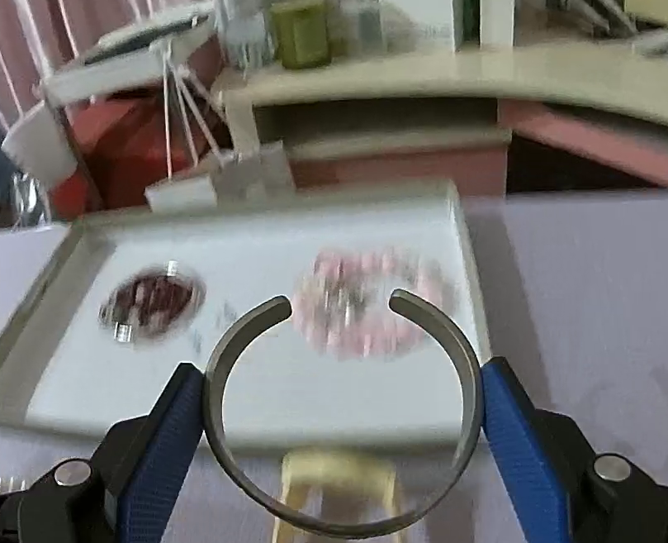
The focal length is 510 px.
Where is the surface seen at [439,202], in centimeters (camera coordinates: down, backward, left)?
(-4.7, -34.2, -7.2)

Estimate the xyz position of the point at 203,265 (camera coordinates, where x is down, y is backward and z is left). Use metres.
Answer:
(-0.004, -0.352, 0.092)

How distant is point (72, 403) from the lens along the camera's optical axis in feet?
0.89

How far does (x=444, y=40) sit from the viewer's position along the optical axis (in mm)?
645

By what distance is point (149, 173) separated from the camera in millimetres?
696

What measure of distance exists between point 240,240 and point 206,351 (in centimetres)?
10.4

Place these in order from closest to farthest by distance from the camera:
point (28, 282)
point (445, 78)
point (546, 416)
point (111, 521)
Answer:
point (111, 521) < point (546, 416) < point (28, 282) < point (445, 78)

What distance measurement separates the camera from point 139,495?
0.250ft

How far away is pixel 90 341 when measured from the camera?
0.31 m

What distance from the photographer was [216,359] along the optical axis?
0.12 meters

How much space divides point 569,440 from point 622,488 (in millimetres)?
16

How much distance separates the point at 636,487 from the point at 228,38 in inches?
27.85

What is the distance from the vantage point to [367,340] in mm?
275

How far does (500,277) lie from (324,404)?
0.436 ft

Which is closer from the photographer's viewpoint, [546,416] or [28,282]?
[546,416]

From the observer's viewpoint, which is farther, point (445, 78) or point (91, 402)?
point (445, 78)

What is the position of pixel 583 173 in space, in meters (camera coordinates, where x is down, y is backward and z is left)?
(-0.131, -0.636, -0.345)

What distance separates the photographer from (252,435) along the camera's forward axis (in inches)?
8.37

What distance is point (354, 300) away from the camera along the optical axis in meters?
0.30

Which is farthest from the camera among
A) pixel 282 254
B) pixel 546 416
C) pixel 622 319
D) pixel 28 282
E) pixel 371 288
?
pixel 28 282

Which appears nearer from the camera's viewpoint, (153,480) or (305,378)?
(153,480)

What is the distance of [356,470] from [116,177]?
0.66 metres

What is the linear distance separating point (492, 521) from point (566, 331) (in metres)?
0.12
